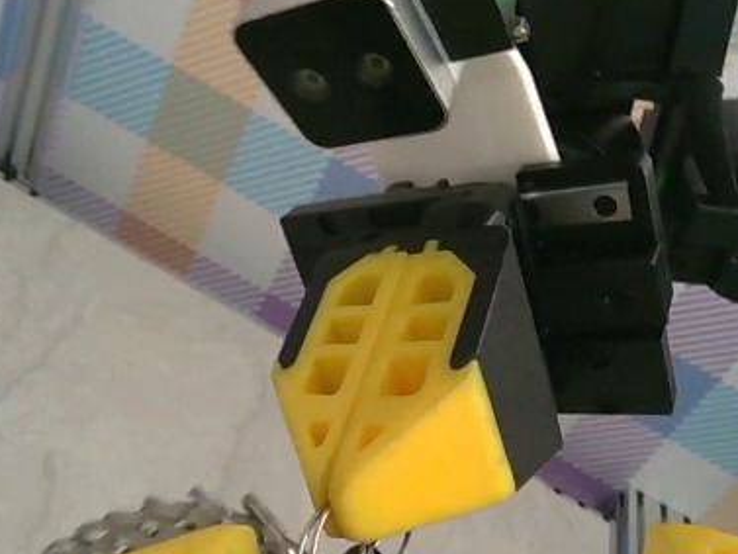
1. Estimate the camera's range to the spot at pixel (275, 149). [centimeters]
About 76.1 centimeters
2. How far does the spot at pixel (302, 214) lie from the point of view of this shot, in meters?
About 0.218 meters
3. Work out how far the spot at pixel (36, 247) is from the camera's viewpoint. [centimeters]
About 72.3 centimeters
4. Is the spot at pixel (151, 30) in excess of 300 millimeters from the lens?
Yes
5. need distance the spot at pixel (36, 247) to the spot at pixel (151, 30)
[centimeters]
About 22.8 centimeters
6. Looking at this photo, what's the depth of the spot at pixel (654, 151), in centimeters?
About 25.8 centimeters
